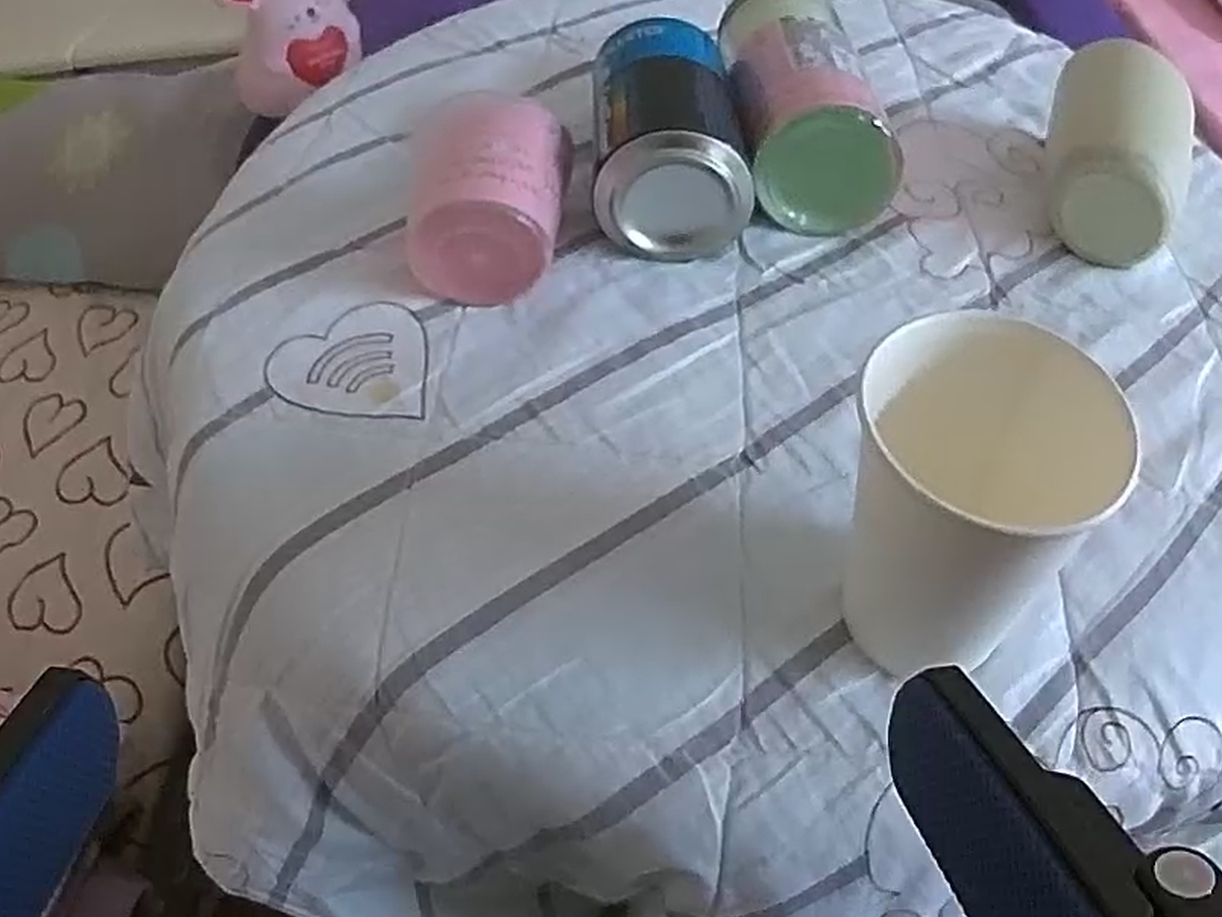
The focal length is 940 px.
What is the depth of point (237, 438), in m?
0.333
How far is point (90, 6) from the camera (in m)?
1.368
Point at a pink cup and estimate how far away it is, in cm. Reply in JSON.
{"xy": [497, 151], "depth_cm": 35.0}
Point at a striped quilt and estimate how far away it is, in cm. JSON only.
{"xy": [521, 658], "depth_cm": 26.4}
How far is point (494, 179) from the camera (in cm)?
34.1
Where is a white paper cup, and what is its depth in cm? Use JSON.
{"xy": [1002, 439], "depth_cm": 20.9}
